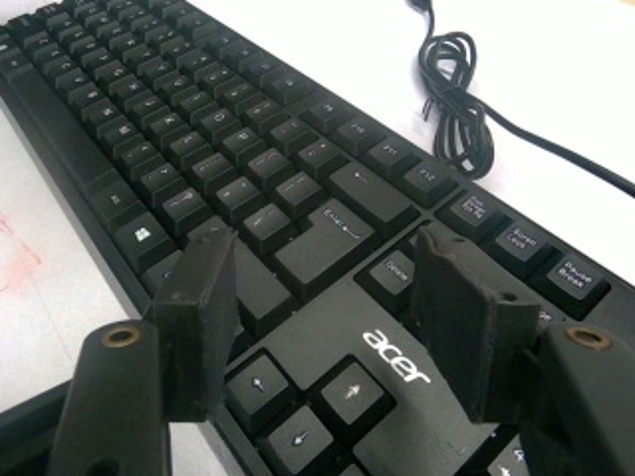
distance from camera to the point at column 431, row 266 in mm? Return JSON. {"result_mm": 92}
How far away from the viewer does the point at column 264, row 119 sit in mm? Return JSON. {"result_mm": 192}
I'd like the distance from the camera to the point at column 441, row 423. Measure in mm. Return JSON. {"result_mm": 120}
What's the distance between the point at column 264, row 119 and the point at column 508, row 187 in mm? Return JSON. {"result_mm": 113}
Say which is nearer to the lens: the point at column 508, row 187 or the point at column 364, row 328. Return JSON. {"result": "point at column 364, row 328"}
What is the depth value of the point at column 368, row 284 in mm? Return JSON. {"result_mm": 145}
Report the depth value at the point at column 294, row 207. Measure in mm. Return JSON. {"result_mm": 161}
